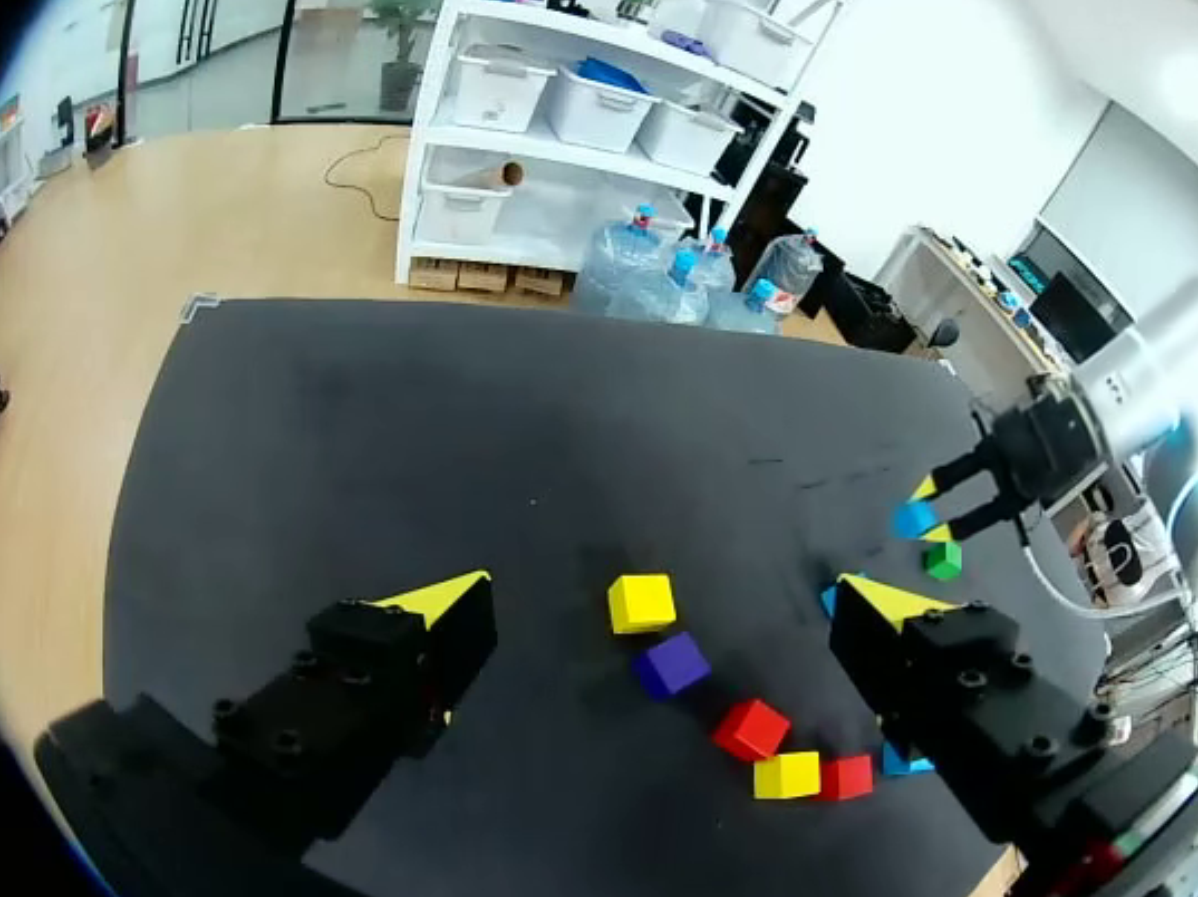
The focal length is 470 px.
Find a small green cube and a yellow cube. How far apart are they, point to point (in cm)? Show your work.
Small green cube: at (944, 556), depth ~ 40.0 cm
Yellow cube: at (643, 605), depth ~ 25.7 cm
Offset across the image ~ 30.2 cm
Depth offset = 40.0 - 25.7 = 14.3 cm
Straight-line distance = sqrt(offset across the image**2 + depth offset**2) = sqrt(30.2**2 + 14.3**2) = 33.4 cm
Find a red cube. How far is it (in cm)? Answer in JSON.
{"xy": [752, 732], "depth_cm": 22.4}
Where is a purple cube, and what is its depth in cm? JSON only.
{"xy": [672, 666], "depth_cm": 23.7}
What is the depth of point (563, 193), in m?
1.822
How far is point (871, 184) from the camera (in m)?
2.296
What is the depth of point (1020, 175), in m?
2.261
